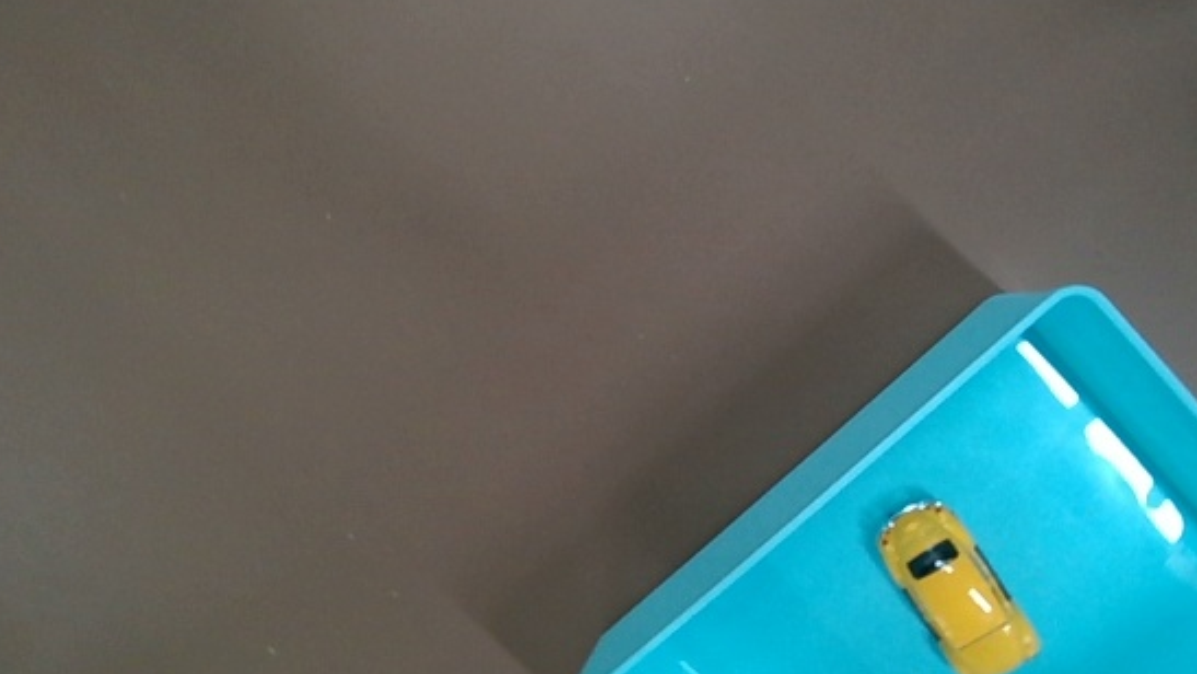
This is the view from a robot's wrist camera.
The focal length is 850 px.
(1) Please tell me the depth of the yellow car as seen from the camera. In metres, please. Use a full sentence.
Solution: From the viewpoint of this photo, the yellow car is 0.432 m away.
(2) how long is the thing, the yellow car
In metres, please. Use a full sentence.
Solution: From one end to the other, the yellow car is roughly 0.100 m.
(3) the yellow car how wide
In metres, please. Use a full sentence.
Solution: The span of the yellow car from edge to edge is 0.042 m.
